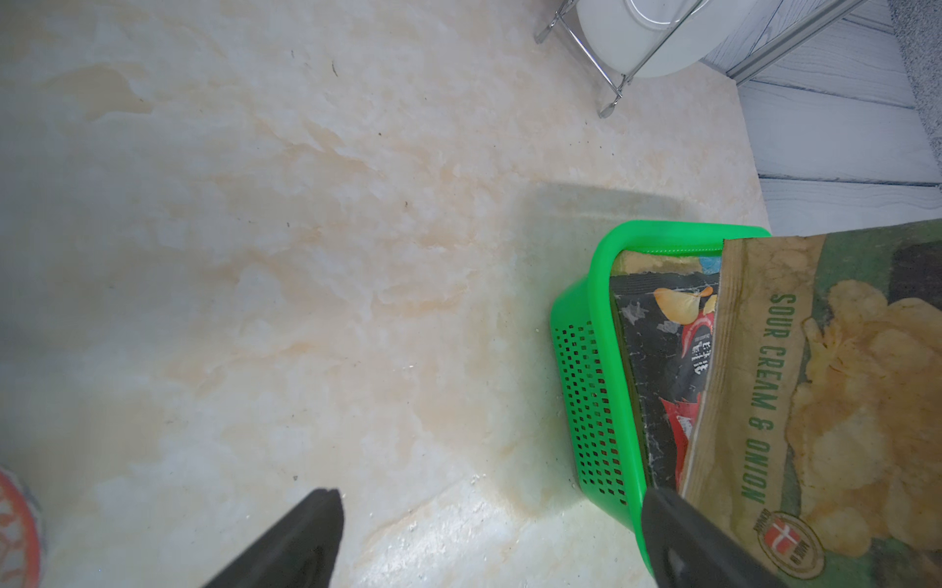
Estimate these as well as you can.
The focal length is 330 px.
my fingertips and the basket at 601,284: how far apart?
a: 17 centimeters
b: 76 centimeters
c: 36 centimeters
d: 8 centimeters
a
